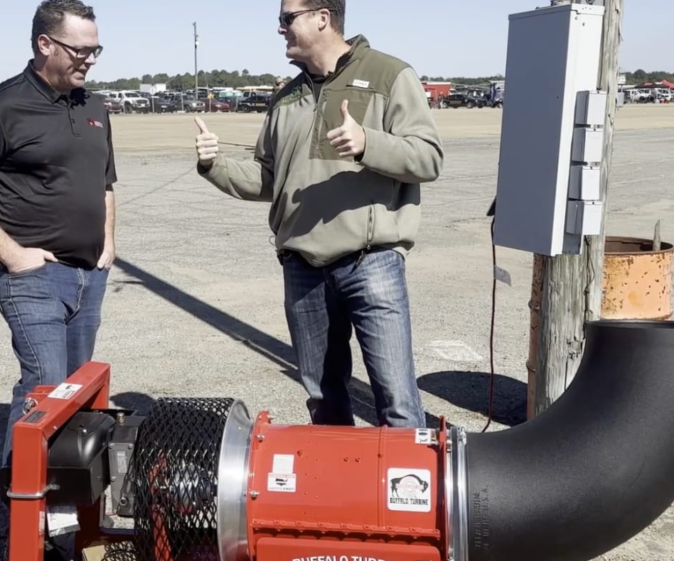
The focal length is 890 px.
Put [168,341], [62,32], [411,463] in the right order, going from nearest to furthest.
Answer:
[411,463] < [62,32] < [168,341]

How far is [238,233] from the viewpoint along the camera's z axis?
1087 cm

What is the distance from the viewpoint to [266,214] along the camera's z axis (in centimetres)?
1221

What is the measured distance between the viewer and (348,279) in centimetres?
337

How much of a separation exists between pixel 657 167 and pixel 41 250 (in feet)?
60.2

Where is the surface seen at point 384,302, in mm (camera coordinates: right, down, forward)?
(176, 81, 3338)

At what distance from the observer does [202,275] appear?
8574 millimetres

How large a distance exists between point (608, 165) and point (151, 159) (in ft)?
57.8

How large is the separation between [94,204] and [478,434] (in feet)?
6.18

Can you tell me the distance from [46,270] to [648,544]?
2656 mm

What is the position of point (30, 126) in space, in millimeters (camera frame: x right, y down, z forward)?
(-1158, -583, 3345)

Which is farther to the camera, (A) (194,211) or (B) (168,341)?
(A) (194,211)

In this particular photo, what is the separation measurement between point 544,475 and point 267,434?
0.77 meters

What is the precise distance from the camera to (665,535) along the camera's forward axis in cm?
377

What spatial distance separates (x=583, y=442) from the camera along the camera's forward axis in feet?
7.99

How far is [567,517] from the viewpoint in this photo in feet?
7.86

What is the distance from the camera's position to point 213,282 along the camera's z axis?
8.29m

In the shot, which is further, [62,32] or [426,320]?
[426,320]

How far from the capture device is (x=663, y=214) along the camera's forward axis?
1296cm

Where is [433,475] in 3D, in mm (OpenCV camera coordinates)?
(258, 522, 2413)

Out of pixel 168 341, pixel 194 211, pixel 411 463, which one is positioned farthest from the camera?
pixel 194 211

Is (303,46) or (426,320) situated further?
(426,320)

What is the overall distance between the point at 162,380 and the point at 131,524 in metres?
1.86
